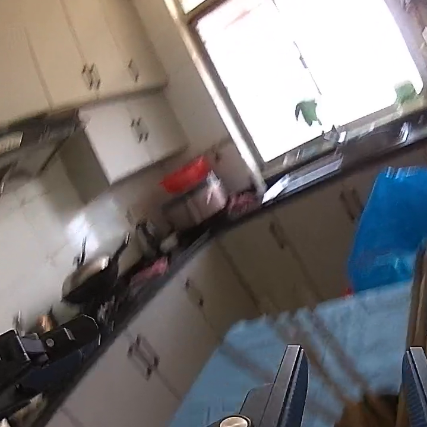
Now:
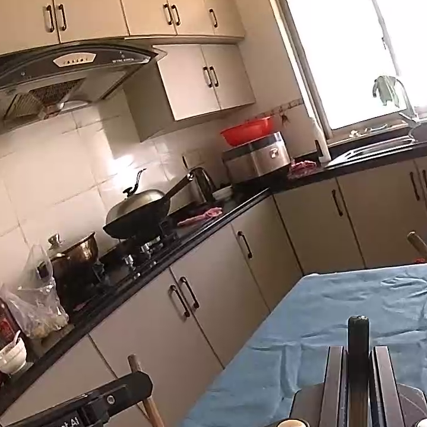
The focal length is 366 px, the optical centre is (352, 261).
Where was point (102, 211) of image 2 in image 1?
[57, 283]
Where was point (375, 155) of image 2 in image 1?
[306, 184]
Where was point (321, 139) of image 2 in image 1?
[255, 174]
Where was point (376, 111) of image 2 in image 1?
[304, 135]
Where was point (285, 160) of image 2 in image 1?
[221, 202]
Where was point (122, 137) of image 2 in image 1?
[66, 204]
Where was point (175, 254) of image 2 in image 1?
[129, 315]
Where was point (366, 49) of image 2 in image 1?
[286, 73]
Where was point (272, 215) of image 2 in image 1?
[217, 258]
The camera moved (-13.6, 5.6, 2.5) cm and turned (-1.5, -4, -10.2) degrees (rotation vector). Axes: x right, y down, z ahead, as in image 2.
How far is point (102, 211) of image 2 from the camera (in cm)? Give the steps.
Same point in image 1: (57, 283)
Lens distortion: too large to triangulate
Depth by eye ≈ 139.7 cm
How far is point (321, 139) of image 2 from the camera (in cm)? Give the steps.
Same point in image 1: (255, 174)
Lens distortion: too large to triangulate
Depth by eye ≈ 189.7 cm
